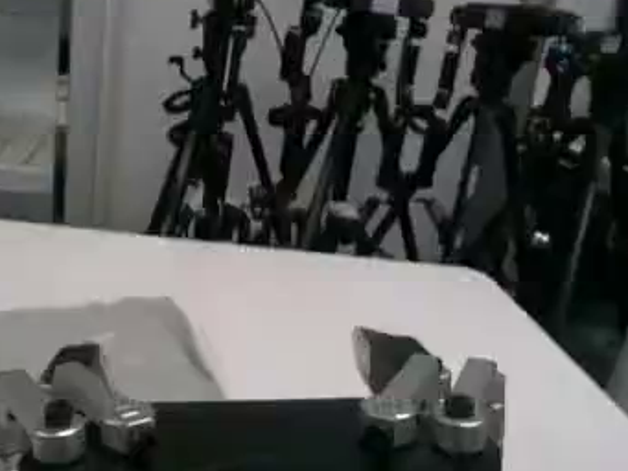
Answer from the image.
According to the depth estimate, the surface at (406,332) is 51.9cm from the camera.
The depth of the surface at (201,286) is 52.9cm.
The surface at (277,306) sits 51.9cm from the camera.
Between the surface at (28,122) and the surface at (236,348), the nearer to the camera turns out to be the surface at (236,348).
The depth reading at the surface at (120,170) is 149.2cm.
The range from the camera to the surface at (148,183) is 152.7cm.
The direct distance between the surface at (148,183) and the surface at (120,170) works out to 7.8cm.
